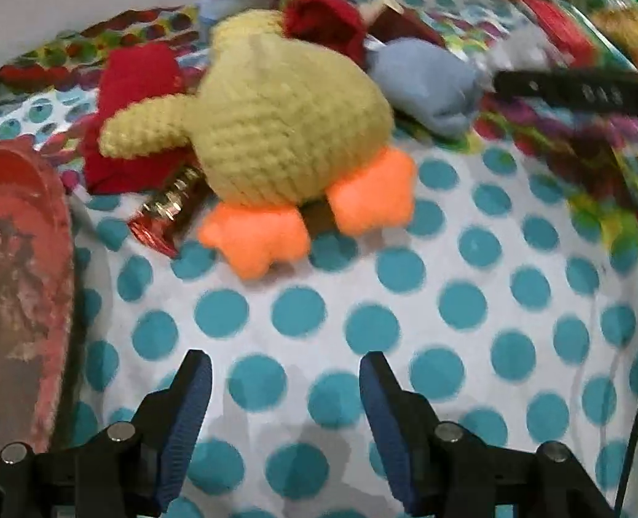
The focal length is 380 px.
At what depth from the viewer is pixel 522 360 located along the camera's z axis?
14.8 cm

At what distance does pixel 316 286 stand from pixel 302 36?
155 mm

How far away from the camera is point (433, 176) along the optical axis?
0.20m

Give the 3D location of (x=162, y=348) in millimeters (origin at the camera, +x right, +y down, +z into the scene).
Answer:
(-69, 40, 155)

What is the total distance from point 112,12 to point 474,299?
402 millimetres

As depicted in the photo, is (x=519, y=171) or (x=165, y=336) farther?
(x=519, y=171)

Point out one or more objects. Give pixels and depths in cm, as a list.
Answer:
- worktop (414, 325): 15.9 cm
- duck (291, 129): 13.2 cm

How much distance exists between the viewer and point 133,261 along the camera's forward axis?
176mm

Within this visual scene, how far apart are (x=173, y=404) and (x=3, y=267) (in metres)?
0.19

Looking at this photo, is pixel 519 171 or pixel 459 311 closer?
pixel 459 311

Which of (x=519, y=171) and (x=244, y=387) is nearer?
(x=244, y=387)

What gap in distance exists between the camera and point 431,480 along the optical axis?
6.6cm

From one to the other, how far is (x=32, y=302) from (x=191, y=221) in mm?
105

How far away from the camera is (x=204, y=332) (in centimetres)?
15.9

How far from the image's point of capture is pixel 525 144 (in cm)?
21.7

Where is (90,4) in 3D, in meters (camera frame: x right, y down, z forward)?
(-0.220, -0.256, 0.259)

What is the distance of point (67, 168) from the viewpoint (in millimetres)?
210

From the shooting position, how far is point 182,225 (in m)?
0.18
